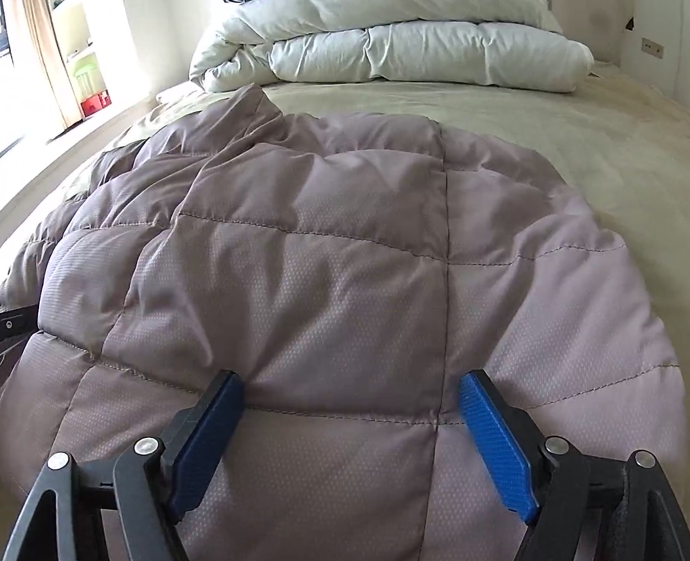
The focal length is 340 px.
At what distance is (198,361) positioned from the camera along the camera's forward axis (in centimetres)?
11.8

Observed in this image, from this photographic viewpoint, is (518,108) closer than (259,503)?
No

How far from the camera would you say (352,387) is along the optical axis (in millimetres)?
114

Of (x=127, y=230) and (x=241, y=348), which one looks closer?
(x=241, y=348)

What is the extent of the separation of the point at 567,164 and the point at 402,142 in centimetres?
27.8

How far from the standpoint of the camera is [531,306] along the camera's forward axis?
0.415 ft

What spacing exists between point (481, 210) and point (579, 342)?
0.281 feet

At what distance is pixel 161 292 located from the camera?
0.129 metres

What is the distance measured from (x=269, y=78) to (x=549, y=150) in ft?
2.363

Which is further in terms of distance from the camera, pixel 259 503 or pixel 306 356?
pixel 306 356

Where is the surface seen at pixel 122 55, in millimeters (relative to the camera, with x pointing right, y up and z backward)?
(-1258, 1273, -1285)

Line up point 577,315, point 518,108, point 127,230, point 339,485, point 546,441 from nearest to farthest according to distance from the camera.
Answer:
point 546,441, point 339,485, point 577,315, point 127,230, point 518,108

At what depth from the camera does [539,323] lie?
4.73 inches

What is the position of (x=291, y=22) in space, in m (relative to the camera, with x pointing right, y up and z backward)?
(-0.131, 0.620, -0.639)

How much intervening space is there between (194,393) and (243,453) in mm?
32

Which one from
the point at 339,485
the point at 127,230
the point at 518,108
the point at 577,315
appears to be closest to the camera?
the point at 339,485

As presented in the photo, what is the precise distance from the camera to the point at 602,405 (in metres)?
0.089

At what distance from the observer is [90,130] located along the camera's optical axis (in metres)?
1.183

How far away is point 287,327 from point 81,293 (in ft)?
0.378

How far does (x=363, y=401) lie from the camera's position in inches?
4.44

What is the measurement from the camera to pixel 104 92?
5.029 ft

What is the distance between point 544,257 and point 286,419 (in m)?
0.134

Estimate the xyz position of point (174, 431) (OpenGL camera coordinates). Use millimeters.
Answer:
(-46, -40, -77)
